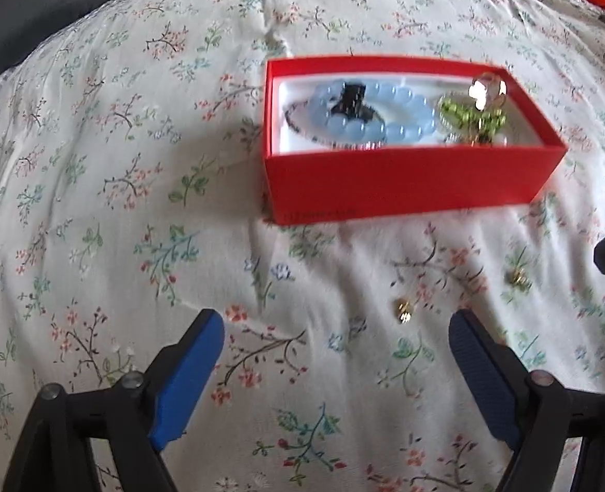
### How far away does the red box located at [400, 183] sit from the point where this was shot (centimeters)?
I'd estimate 16 centimeters.

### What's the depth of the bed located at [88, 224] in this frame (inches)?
8 inches.

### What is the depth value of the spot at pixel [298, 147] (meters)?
Looks like 0.16 meters.

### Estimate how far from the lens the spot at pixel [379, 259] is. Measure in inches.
It's about 7 inches away.

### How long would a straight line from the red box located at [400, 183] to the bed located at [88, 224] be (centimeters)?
Somewhere around 21 centimeters.

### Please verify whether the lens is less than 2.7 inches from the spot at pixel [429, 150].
No

